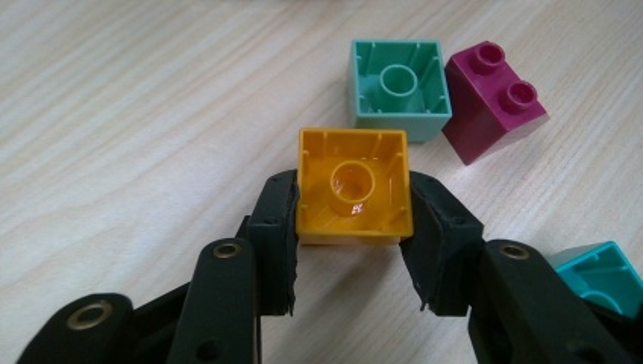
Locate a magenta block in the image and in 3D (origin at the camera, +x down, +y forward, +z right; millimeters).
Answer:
[492, 97], at (-27, 104, 54)

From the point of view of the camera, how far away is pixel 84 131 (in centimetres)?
12.9

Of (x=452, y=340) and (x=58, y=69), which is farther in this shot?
(x=58, y=69)

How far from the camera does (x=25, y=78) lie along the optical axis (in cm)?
13.6

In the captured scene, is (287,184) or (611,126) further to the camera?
(611,126)

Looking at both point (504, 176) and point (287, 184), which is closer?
point (287, 184)

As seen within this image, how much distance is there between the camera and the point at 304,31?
0.15m

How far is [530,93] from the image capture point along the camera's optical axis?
101 mm

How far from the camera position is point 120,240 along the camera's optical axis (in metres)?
0.12

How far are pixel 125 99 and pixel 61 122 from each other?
25mm

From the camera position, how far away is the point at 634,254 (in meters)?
0.12

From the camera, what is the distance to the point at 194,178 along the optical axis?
0.405 feet

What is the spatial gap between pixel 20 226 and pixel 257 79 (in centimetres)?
10.2

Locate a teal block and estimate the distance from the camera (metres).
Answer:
[599, 276], 0.099 metres

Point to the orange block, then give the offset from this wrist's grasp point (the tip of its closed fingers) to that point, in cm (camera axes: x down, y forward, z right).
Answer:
[354, 184], offset (-0.7, -1.8, 0.0)

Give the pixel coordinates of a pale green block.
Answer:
(396, 87)

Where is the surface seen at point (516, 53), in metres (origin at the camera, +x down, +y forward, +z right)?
(-0.058, 0.146, 0.087)

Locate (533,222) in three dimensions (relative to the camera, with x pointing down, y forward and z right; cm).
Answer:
(1.5, 12.1, 7.8)

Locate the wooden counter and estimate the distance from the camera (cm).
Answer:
(137,114), 13.2 cm

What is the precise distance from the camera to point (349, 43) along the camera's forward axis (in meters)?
0.15

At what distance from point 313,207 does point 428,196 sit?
3.2 centimetres

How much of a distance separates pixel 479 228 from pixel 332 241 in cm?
3.7
